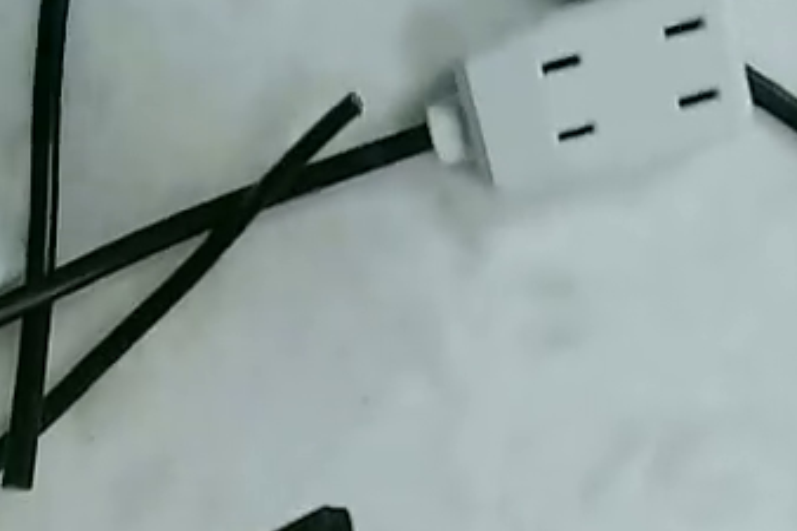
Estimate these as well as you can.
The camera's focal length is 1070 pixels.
[request] Guess the length of the socket. Roughly is fine. Tell me briefly.
[reply] It's 54 mm long.
[request] would the socket be more than 60 mm across
[reply] No.
[request] Could you estimate how far the socket is from the camera? Roughly is fine. Tell me briefly.
[reply] That's 185 mm.
